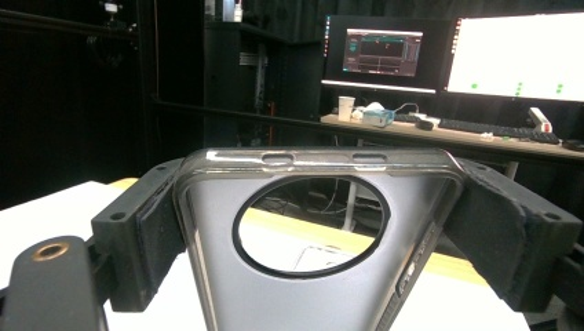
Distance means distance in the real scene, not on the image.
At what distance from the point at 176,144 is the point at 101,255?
1670 millimetres

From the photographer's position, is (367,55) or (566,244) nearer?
(566,244)

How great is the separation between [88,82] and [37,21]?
32.2 centimetres

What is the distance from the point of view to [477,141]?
3.589ft

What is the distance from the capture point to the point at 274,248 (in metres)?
0.47

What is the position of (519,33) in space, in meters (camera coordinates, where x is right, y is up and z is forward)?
(0.977, 0.562, 1.270)

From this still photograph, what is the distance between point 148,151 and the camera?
5.137 feet

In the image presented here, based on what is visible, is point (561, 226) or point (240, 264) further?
point (240, 264)

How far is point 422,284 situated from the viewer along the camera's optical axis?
1.336 ft

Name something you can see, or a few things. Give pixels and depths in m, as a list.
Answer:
- desk (448, 138): 1.118 m
- keyboard (492, 128): 1.294 m

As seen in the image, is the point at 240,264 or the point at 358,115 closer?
the point at 240,264

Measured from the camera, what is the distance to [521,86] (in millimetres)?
1300

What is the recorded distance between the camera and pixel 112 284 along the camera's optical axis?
67mm

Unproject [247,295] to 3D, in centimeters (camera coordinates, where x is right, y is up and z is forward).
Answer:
(-1.5, -4.3, 9.9)

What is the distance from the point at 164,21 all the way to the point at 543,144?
1.74 metres

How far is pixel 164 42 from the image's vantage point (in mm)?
1468

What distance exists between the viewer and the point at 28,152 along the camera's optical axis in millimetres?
1176

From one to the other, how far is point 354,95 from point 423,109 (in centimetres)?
44.2
